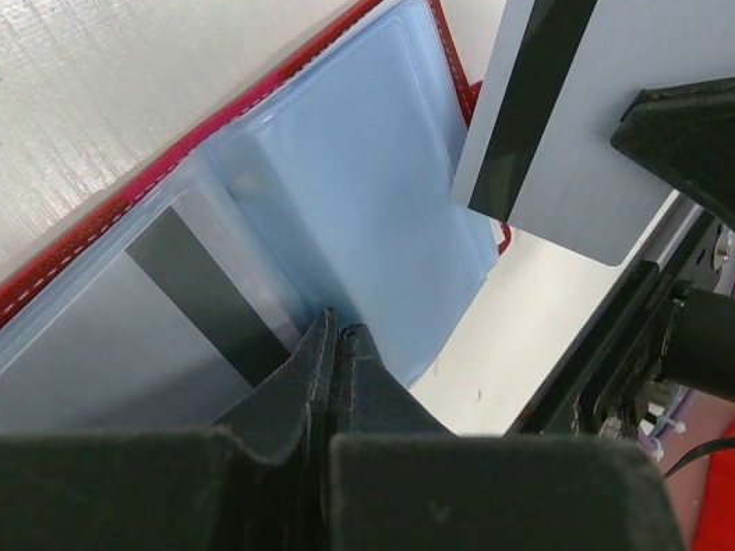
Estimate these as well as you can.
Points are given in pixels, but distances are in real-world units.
The distance from point 126,240 to point 555,303 is 0.20 m.
Point 361,208 sits 0.14 m from the camera.
The estimated depth of point 555,303 from the camera is 0.25 m.
Point 526,345 has a depth from the camera of 0.24 m.
Looking through the camera, point 53,20 is about 0.09 m away.
